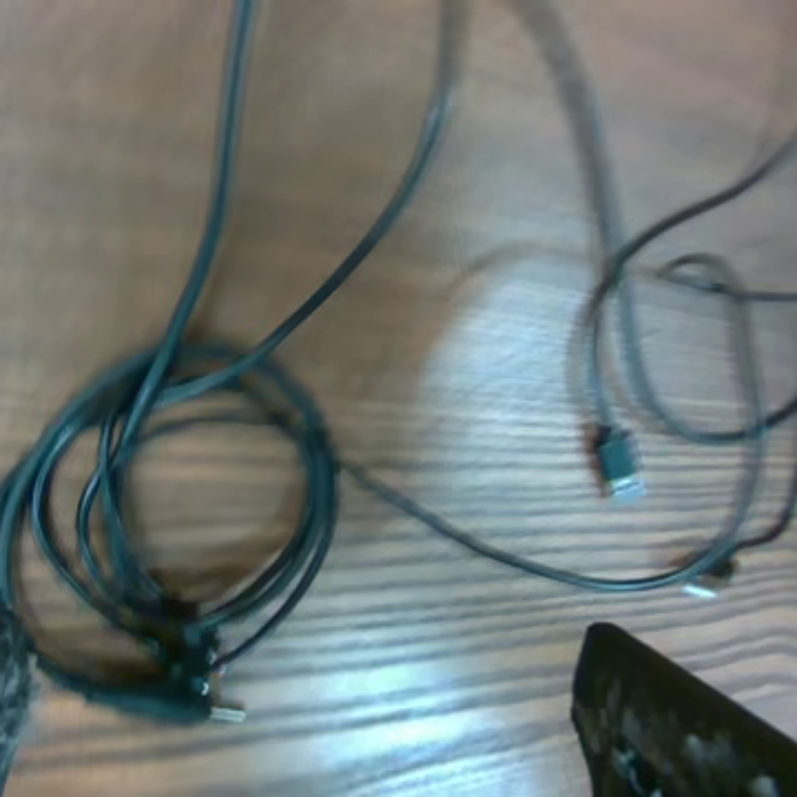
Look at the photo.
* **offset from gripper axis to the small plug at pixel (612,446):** right 0.121 m; down 0.071 m
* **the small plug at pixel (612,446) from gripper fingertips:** 0.228 m
